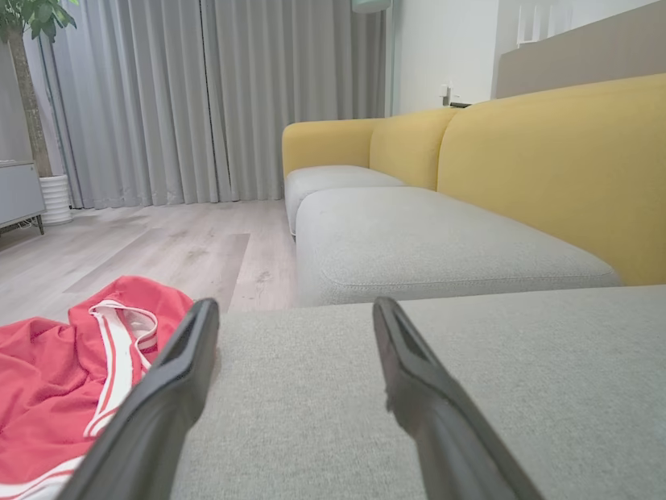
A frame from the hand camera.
How far is the spot at <22, 49> from me, looking through this camera? In feet, please. Roughly is fine. Spell it out.
Answer:
Eight feet
depth from camera for the spot at <405, 153>
In feet, please. Roughly is fine. Spell it out.
Answer:
Seven feet
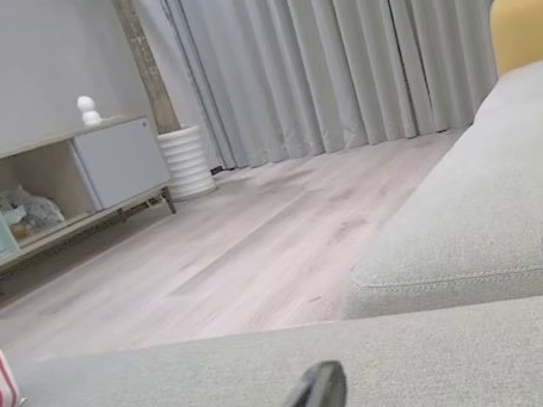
How far is the spot at <328, 197> from me, looking through this camera? In feet, please. Roughly is fine. Spell it out.
Answer:
Nine feet
depth from camera for the spot at <73, 277>
In feet, please. Roughly is fine. Spell it out.
Answer:
Nine feet
